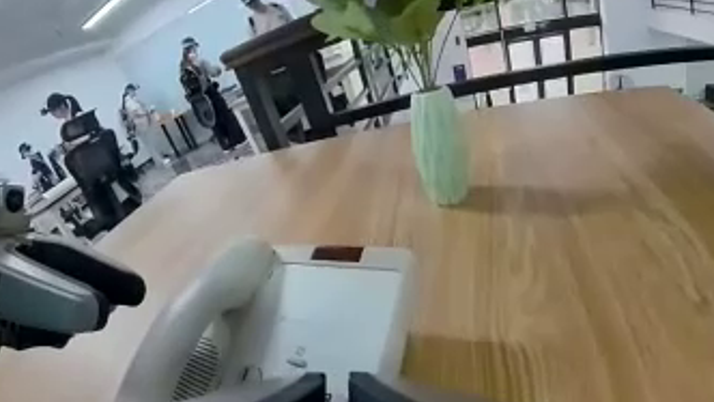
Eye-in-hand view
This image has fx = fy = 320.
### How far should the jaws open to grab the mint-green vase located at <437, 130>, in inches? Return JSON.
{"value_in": 2}

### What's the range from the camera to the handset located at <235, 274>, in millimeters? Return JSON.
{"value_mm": 221}

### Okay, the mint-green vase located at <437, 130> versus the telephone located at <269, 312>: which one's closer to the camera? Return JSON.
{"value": "telephone"}

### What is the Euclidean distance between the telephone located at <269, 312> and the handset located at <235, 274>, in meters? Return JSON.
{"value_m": 0.04}

